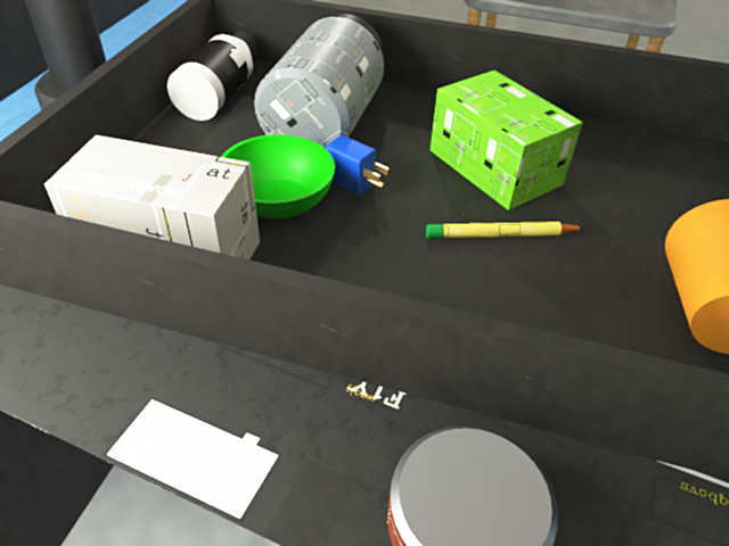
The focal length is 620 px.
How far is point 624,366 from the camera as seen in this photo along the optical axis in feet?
1.07

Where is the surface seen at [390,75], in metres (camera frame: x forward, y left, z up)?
(0.679, -0.028, 0.216)

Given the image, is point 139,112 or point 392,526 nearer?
point 392,526

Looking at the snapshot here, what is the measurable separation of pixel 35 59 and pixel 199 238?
41.1cm

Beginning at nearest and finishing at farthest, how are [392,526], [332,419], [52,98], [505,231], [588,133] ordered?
[392,526] < [332,419] < [505,231] < [52,98] < [588,133]

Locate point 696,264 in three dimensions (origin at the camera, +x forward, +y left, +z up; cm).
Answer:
(41.1, -21.9, 0.6)

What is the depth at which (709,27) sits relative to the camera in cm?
237.3

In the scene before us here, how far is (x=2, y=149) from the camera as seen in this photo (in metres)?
0.45

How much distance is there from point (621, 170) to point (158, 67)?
1.485ft

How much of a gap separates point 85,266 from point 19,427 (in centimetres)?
49.5

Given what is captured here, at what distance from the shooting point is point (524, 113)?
20.53 inches

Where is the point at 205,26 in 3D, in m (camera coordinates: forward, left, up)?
(0.674, 0.172, 0.267)

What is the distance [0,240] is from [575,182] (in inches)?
18.22

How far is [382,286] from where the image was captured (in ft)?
1.52

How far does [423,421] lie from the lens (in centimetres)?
38.5

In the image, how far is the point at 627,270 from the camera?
1.586 feet

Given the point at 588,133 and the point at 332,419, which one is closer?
the point at 332,419

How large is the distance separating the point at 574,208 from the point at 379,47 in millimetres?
246

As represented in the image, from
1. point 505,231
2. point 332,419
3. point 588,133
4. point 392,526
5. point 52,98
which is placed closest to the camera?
point 392,526

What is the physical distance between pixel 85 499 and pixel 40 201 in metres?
0.66

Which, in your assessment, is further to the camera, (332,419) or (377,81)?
(377,81)

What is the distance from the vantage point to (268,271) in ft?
1.21

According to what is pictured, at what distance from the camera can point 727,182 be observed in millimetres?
570
